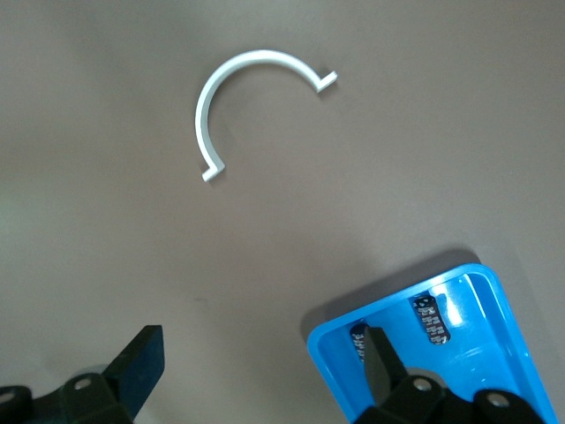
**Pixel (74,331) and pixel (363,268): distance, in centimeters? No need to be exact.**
About 45 centimeters.

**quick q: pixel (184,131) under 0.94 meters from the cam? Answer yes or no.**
Yes.

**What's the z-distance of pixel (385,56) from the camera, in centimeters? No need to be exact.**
About 40 centimeters.

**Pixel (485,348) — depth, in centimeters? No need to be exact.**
About 48 centimeters.

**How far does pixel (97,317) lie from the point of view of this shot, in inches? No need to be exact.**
About 20 inches.

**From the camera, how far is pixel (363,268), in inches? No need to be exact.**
About 18 inches.

